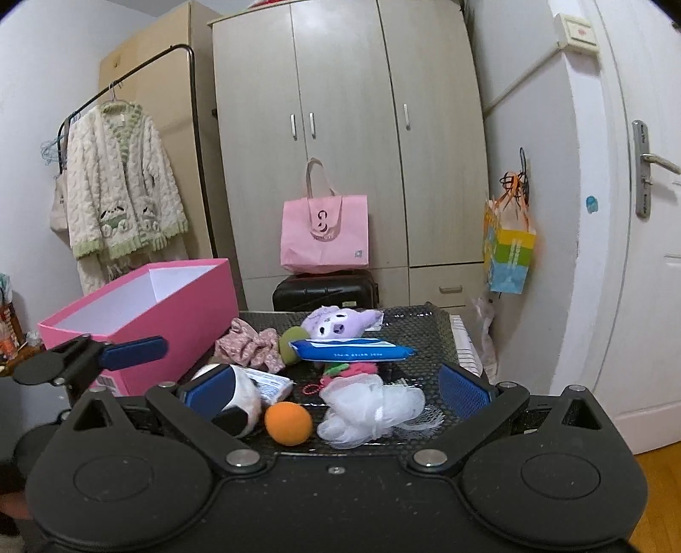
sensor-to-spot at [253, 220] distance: 48.0 inches.
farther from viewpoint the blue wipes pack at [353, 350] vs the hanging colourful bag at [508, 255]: The hanging colourful bag.
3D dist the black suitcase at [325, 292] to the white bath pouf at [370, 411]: 32.7 inches.
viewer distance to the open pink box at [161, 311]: 13.7 inches.
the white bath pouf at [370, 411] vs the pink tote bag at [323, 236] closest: The white bath pouf.
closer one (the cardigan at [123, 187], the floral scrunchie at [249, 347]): The floral scrunchie.
